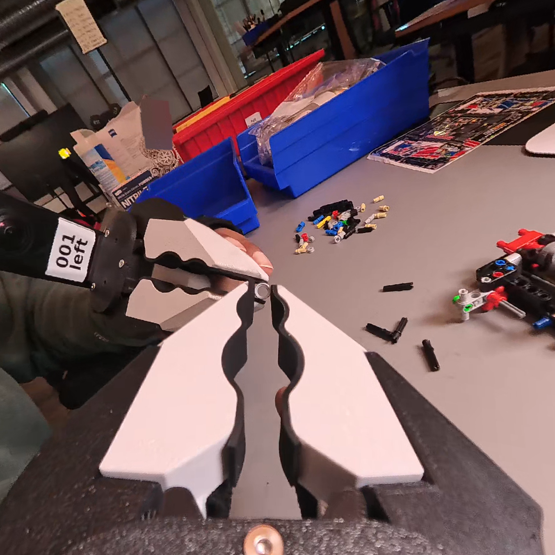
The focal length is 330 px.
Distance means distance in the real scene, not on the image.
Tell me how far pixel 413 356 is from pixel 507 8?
2.105 meters

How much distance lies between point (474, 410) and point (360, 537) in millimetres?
165

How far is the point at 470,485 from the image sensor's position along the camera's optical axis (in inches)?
2.31

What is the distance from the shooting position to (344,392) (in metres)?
0.079

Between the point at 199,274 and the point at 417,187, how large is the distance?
1.016 feet

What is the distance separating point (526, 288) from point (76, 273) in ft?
0.971

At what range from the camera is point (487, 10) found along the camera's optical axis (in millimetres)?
1765

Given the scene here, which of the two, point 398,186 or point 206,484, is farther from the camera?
point 398,186

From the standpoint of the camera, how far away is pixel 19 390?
0.278 meters

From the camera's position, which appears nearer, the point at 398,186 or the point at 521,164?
the point at 521,164

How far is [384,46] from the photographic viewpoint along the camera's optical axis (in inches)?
145.67

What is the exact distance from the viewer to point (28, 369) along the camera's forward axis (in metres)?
0.373

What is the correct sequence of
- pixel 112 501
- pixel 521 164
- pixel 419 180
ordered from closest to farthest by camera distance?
pixel 112 501 < pixel 521 164 < pixel 419 180

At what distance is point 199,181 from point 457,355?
65.9cm

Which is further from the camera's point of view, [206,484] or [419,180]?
[419,180]

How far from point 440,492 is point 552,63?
230.8 centimetres

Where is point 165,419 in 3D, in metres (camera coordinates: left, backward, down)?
(0.025, -0.070, 0.032)

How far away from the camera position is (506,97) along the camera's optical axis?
1.675 ft

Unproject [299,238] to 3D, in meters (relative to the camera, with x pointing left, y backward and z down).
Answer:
(-0.027, -0.434, -0.047)

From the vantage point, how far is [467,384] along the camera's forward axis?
0.191 m

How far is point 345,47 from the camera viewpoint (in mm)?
3194

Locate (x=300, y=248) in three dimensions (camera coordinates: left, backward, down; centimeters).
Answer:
(-2.6, -40.7, -3.2)

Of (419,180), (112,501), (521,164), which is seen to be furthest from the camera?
(419,180)
